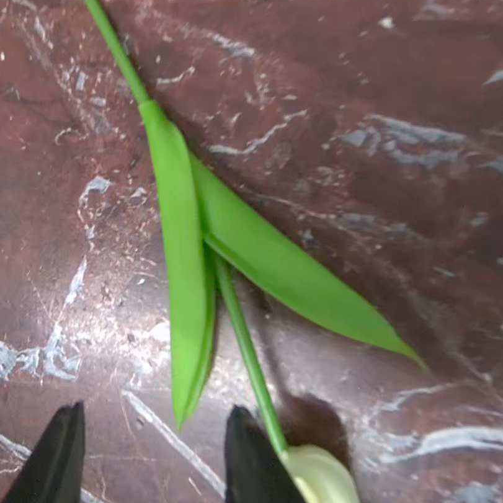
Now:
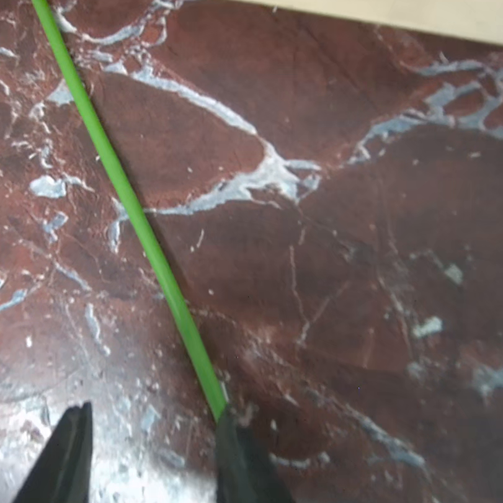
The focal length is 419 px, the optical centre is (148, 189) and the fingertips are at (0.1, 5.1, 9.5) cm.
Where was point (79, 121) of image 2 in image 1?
out of view
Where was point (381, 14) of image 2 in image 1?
out of view
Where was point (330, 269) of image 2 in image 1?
out of view
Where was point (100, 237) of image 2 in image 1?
out of view
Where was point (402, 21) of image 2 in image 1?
out of view
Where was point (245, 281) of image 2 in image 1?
out of view
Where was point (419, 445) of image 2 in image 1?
[250, 41]
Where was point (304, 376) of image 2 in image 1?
[174, 20]
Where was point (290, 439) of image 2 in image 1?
[169, 64]
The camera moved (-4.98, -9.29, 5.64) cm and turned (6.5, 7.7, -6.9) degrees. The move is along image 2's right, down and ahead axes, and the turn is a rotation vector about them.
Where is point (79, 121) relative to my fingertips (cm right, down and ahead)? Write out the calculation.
Same point in image 1: out of view, so can't triangulate
Depth ≈ 14.2 cm
Right of the camera ≈ -2.3 cm
Down from the camera ≈ -2.1 cm
Offset = (right, down, depth) − fingertips = (-2.3, -2.1, 14.2) − (0.1, 5.1, 9.5) = (-2.4, -7.2, 4.7) cm
Between the fingers? no
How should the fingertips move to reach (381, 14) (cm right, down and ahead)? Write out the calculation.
Same point in image 1: out of view, so can't triangulate
Depth ≈ 10.9 cm
Right of the camera ≈ 6.1 cm
Down from the camera ≈ -4.3 cm
Offset = (right, down, depth) − fingertips = (6.1, -4.3, 10.9) − (0.1, 5.1, 9.5) = (6.0, -9.4, 1.4) cm
Between the fingers? no
